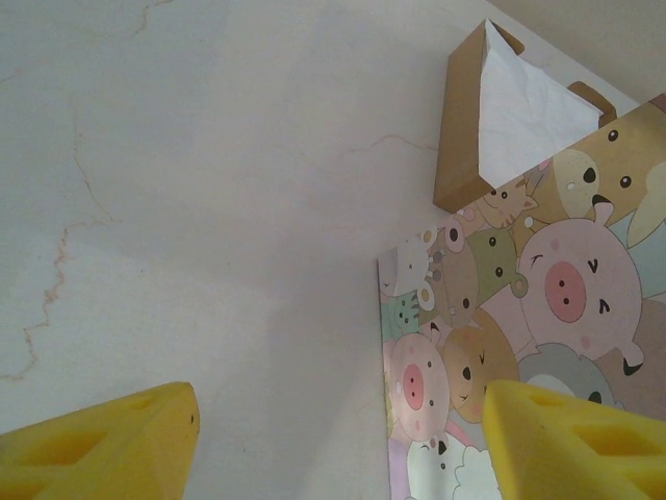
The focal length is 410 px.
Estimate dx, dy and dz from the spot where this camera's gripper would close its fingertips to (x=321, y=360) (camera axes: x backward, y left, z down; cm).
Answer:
(-19.2, 1.0, 4.3)

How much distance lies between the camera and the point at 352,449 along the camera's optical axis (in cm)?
27.6

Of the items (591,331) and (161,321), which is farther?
(161,321)

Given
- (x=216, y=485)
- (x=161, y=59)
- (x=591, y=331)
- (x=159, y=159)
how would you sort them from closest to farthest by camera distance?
(x=591, y=331) → (x=216, y=485) → (x=159, y=159) → (x=161, y=59)

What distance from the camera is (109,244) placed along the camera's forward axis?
248 millimetres

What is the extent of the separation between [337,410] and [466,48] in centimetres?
38.4

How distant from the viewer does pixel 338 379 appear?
287 millimetres

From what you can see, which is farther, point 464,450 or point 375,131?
point 375,131

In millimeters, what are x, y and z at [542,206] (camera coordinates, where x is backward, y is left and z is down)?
(-196, -101, -21)

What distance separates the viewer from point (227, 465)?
0.787 ft

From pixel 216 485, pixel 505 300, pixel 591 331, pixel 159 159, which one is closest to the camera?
pixel 591 331

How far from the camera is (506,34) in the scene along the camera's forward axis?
43.0 cm

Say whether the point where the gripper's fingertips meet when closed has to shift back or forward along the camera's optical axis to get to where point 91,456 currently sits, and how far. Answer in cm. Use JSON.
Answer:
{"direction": "back", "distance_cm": 3.1}

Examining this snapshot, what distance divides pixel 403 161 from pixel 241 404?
0.250 metres

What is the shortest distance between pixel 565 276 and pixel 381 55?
0.317 meters

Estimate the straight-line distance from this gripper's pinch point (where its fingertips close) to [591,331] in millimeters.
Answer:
129

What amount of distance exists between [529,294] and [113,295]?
0.752 feet

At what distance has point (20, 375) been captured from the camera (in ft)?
0.689

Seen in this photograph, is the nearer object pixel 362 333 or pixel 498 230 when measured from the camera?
pixel 498 230

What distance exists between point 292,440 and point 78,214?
0.193 meters

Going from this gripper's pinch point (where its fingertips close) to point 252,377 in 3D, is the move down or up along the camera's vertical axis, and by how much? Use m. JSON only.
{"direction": "down", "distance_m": 0.047}

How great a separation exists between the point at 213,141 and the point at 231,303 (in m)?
0.121

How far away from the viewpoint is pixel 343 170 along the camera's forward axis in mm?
346

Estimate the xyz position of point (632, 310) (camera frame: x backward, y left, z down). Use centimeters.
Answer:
(-15.5, -11.4, 2.3)

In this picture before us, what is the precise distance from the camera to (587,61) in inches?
24.74

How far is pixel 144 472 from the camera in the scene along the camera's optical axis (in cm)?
7.1

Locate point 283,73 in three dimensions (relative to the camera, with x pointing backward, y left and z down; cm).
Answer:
(-35.0, 4.3, -15.1)
